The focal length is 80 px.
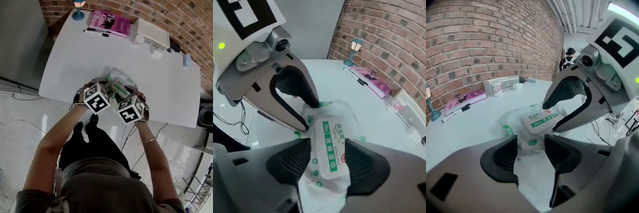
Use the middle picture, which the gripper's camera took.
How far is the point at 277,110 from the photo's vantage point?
0.290 feet

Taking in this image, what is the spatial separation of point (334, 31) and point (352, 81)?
58.7 centimetres

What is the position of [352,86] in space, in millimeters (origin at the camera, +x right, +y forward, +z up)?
(139, 301, 87)

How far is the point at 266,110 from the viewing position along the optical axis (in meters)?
0.078

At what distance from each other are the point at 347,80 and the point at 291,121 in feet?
1.007

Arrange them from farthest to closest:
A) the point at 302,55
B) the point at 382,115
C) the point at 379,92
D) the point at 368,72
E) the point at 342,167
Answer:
1. the point at 302,55
2. the point at 368,72
3. the point at 379,92
4. the point at 382,115
5. the point at 342,167

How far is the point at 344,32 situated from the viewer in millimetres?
440

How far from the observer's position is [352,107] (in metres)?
0.226

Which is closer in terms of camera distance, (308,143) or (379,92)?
(308,143)

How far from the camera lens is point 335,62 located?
43.8 centimetres

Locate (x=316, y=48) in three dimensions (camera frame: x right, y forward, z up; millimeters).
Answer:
(-31, 519, 461)

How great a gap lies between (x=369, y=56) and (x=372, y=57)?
0.087 feet

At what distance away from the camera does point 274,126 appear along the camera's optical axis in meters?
0.156

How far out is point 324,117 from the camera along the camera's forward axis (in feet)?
0.466

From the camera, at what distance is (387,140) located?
16.7 centimetres

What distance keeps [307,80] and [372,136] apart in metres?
0.214

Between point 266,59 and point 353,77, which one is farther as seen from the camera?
point 353,77

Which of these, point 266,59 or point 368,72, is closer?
point 266,59

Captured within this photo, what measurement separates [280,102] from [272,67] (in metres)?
0.049

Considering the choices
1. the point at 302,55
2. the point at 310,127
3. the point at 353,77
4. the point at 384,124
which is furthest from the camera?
the point at 302,55

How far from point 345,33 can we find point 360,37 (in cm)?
14.8

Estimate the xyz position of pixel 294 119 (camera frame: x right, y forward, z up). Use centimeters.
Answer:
(-3.5, 10.6, -1.8)

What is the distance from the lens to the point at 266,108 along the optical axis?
7.8 cm
